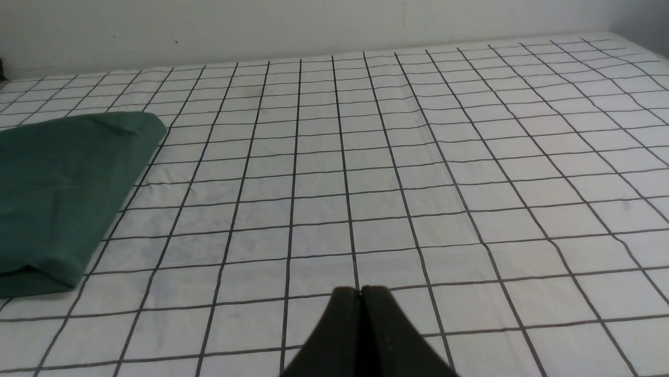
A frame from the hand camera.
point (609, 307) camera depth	30.1 cm
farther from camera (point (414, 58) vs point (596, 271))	point (414, 58)
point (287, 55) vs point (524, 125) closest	point (524, 125)
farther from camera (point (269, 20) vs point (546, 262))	point (269, 20)
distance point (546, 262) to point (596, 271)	3.2 cm
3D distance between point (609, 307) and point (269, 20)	57.8 cm
